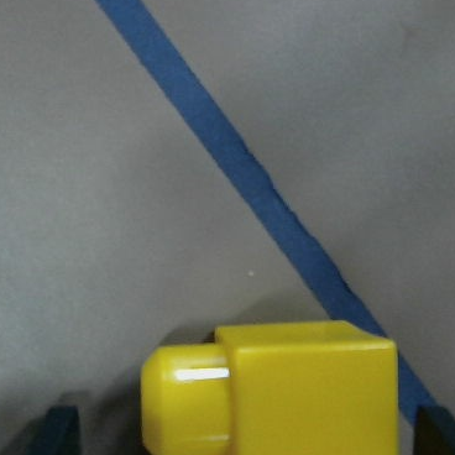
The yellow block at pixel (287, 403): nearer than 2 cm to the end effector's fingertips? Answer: No.
